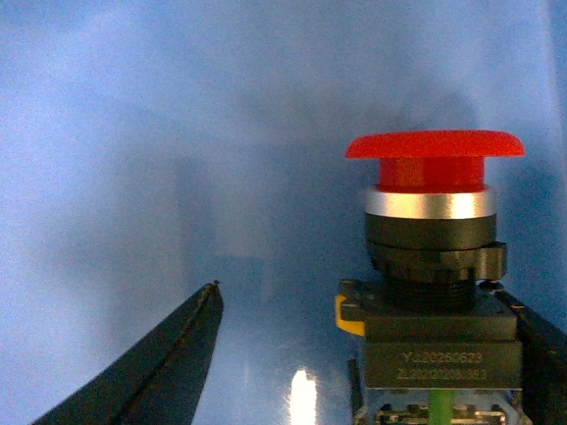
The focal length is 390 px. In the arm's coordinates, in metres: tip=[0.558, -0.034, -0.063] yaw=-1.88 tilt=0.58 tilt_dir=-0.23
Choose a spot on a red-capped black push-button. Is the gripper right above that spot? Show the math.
Red-capped black push-button: at (432, 258)
Going straight down, the gripper lands at: (347, 286)
Error right in the picture ≈ 0.015 m
Error up in the picture ≈ 0.010 m
Picture right, in the arm's axes = (cos(yaw), sin(yaw)) = (cos(-1.88), sin(-1.88)) = (-0.304, -0.953)
Picture up, in the arm's axes = (-sin(yaw), cos(yaw)) = (0.953, -0.304)
Move = error right × picture right + error up × picture up = 0.015 × (-0.304, -0.953) + 0.010 × (0.953, -0.304) = (0.005, -0.017) m
New position = tip + move = (0.558, -0.034) + (0.005, -0.017) = (0.563, -0.051) m
Distance to move = √(0.005² + (-0.017)²) = 0.018 m
Lined up (within 0.02 m)? 0.018 < 0.02, so yes
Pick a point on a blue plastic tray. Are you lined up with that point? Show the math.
Blue plastic tray: at (197, 110)
Going straight down, the gripper lands at: (347, 286)
Error right in the picture ≈ -0.046 m
Error up in the picture ≈ 0.049 m
Picture right, in the arm's axes = (cos(yaw), sin(yaw)) = (cos(-1.88), sin(-1.88)) = (-0.304, -0.953)
Picture up, in the arm's axes = (-sin(yaw), cos(yaw)) = (0.953, -0.304)
Move = error right × picture right + error up × picture up = -0.046 × (-0.304, -0.953) + 0.049 × (0.953, -0.304) = (0.061, 0.029) m
New position = tip + move = (0.558, -0.034) + (0.061, 0.029) = (0.619, -0.005) m
Distance to move = √(0.061² + 0.029²) = 0.068 m
Lined up (within 0.02 m)? 0.068 ≥ 0.02, so no
